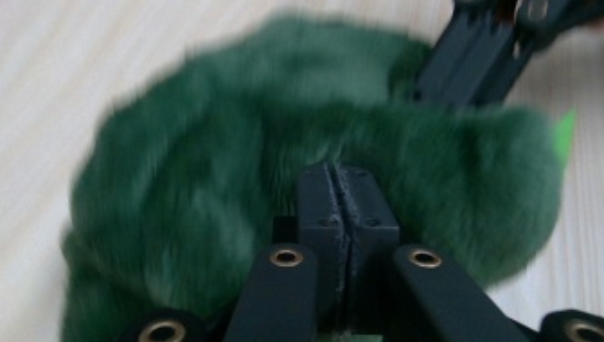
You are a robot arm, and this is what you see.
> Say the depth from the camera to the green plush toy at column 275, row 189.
About 9.9 centimeters
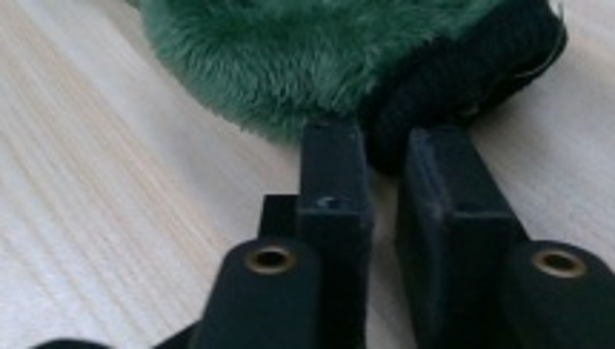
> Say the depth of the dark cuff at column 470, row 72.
About 9.3 centimeters
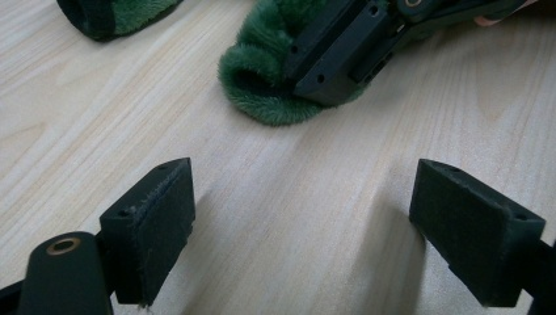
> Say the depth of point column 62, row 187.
About 10.7 centimeters
